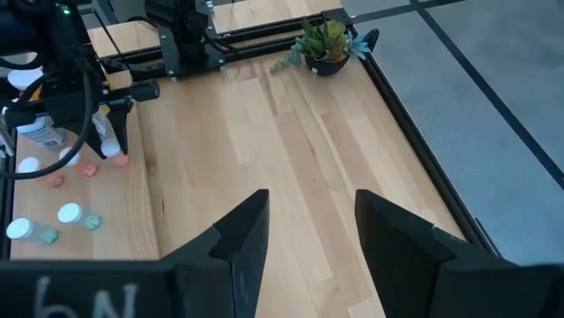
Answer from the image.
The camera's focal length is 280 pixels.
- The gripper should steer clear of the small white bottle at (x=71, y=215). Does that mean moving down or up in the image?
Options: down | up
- up
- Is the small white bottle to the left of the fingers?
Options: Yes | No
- Yes
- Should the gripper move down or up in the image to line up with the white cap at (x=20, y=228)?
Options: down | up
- down
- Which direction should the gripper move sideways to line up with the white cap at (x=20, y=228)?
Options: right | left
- left
